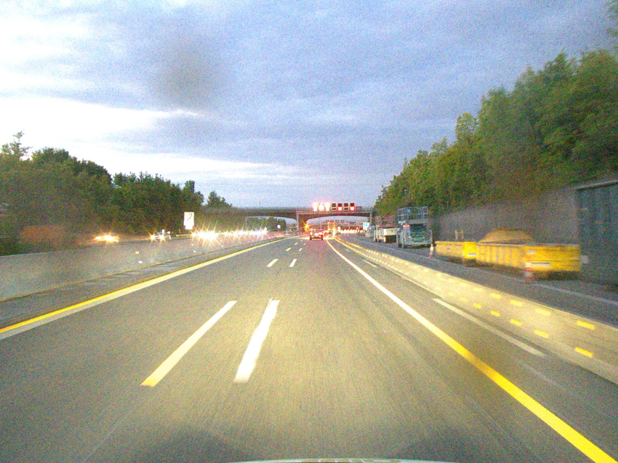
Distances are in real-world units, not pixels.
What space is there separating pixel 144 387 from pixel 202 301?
280 inches

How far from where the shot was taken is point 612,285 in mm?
16373

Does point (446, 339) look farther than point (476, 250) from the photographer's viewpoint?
No

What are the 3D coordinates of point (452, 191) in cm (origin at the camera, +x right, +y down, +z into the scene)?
(1236, -328, 5359)

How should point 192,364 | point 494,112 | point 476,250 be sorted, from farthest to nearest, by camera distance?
point 494,112
point 476,250
point 192,364

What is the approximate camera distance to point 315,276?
19588 millimetres

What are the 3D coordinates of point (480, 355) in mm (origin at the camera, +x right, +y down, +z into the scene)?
(2076, 1442, 7546)

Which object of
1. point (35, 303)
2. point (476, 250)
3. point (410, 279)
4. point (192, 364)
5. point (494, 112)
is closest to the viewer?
point (192, 364)

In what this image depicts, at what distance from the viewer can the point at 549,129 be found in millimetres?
34450

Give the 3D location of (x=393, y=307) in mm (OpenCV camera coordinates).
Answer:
(1651, 1410, 12111)

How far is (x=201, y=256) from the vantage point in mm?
30554

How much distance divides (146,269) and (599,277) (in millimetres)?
14039

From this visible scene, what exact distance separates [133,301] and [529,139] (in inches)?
1213

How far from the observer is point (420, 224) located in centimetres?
5040

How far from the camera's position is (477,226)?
38.9m

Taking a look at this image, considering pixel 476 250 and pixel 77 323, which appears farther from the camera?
pixel 476 250

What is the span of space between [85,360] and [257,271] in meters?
14.8

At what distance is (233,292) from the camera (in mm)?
14770

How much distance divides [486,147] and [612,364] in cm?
3529

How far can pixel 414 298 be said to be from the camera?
13.6m

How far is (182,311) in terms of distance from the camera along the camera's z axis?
11.3 metres

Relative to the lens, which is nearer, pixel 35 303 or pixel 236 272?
pixel 35 303

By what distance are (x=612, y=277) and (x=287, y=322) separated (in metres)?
8.96
